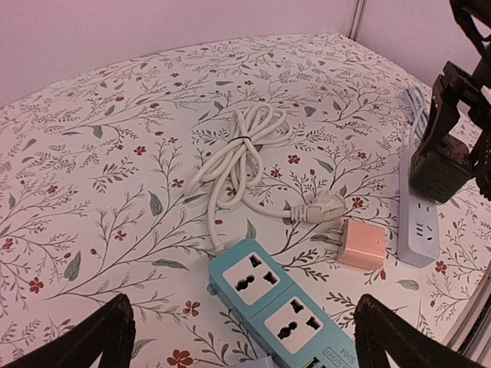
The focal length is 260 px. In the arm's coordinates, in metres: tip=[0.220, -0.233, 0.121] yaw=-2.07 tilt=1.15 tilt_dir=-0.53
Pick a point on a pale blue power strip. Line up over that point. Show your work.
Pale blue power strip: pixel (287, 323)
Spot straight below the gripper: (232, 343)
Gap right in the image ≈ 0.039 m
Gap up in the image ≈ 0.011 m
Image right, in the arm's axes = (cos(yaw), sin(yaw)) = (cos(-2.07), sin(-2.07)) = (-0.479, -0.878)
Image up, in the arm's axes = (-sin(yaw), cos(yaw)) = (0.878, -0.479)
Move = gap right × image right + gap up × image up = 0.039 × (-0.479, -0.878) + 0.011 × (0.878, -0.479) = (-0.009, -0.040) m
New position = tip + move = (0.220, -0.233) + (-0.009, -0.040) = (0.211, -0.273) m
Distance to move = √((-0.009)² + (-0.040)²) = 0.041 m
Lined up before the move (within 0.02 m)? 0.041 ≥ 0.02, so no
